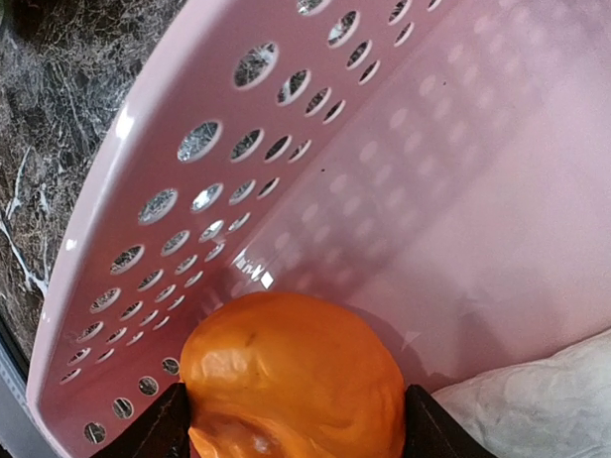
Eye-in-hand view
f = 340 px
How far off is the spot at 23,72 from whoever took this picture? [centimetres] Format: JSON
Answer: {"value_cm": 15.7}
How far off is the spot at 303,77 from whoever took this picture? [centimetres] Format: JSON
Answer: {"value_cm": 6.1}
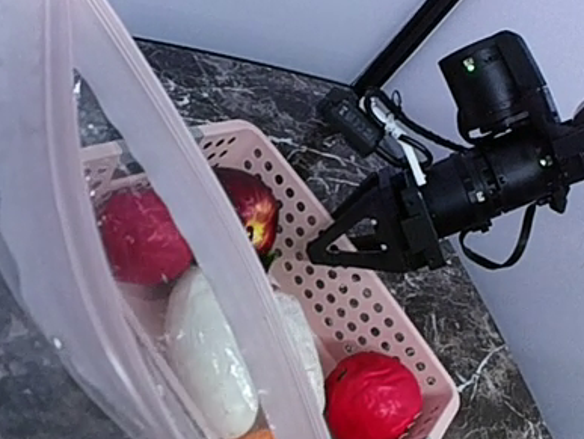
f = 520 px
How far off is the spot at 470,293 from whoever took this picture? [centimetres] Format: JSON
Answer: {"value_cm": 67.1}
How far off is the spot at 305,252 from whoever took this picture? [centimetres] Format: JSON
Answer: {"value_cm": 41.0}
